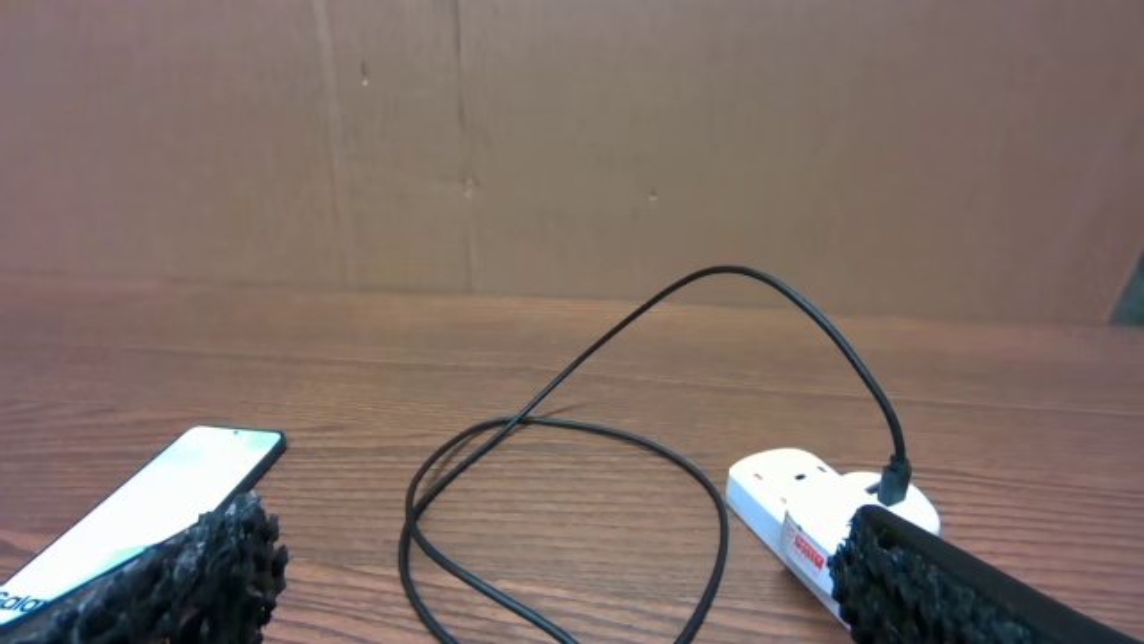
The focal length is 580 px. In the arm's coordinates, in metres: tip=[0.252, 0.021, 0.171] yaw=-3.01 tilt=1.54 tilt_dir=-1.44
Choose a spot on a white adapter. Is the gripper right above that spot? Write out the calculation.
White adapter: pixel (808, 512)
Going straight down, the gripper lands: below the image
Gap right in the image ≈ 0.118 m
Gap up in the image ≈ 0.143 m
Image right, in the arm's axes = (cos(yaw), sin(yaw)) = (cos(-3.01), sin(-3.01)) = (-0.991, -0.131)
Image up, in the arm's axes = (-sin(yaw), cos(yaw)) = (0.131, -0.991)
Move = gap right * image right + gap up * image up = 0.118 * (-0.991, -0.131) + 0.143 * (0.131, -0.991) = (-0.098, -0.157) m
Target = tip + move = (0.252, 0.021) + (-0.098, -0.157) = (0.154, -0.136) m
Length of the move = sqrt((-0.098)^2 + (-0.157)^2) = 0.185 m
Lined up (within 0.02 m)? 0.185 >= 0.02, so no
